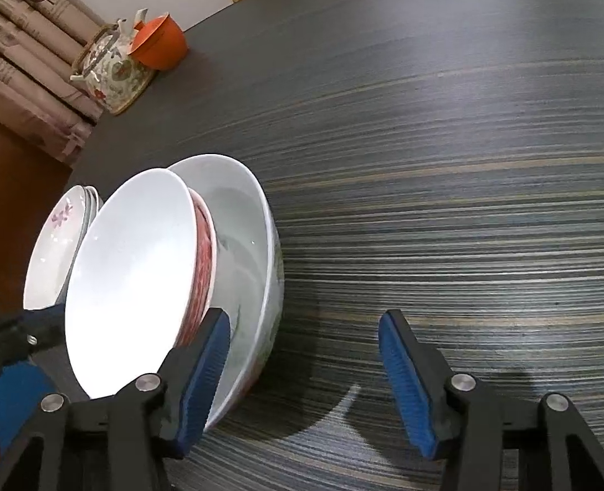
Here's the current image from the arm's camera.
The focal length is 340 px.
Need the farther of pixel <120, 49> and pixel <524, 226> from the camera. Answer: pixel <120, 49>
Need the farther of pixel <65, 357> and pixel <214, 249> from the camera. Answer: pixel <65, 357>
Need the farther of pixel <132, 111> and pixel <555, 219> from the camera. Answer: pixel <132, 111>
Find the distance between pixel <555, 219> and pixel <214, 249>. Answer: 150 mm
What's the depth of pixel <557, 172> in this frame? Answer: 131 mm
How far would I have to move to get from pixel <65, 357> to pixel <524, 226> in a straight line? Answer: 415 mm
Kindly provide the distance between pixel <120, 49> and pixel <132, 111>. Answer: 107 mm
